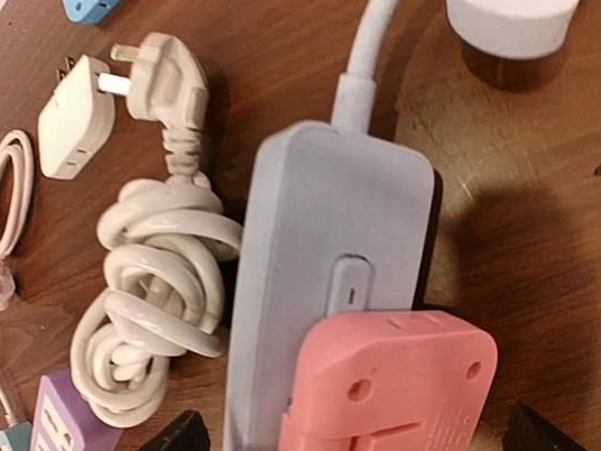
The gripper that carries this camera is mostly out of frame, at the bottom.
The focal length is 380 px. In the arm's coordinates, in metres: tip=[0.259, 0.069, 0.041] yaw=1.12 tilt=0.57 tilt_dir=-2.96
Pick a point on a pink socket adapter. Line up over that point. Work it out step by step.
Pink socket adapter: at (391, 389)
Going straight down, the gripper lands at: (356, 437)
Gap right in the picture ≈ 0.013 m
Gap up in the picture ≈ 0.021 m
Picture right, in the arm's axes = (cos(yaw), sin(yaw)) = (cos(1.12), sin(1.12)) = (0.436, 0.900)
Picture up, in the arm's axes = (-sin(yaw), cos(yaw)) = (-0.900, 0.436)
Move = gap right × picture right + gap up × picture up = 0.013 × (0.436, 0.900) + 0.021 × (-0.900, 0.436) = (-0.013, 0.021) m
New position = tip + move = (0.259, 0.069) + (-0.013, 0.021) = (0.246, 0.090) m
Distance to move = √((-0.013)² + 0.021²) = 0.025 m
Already lined up (within 0.02 m)? 0.025 ≥ 0.02, so no
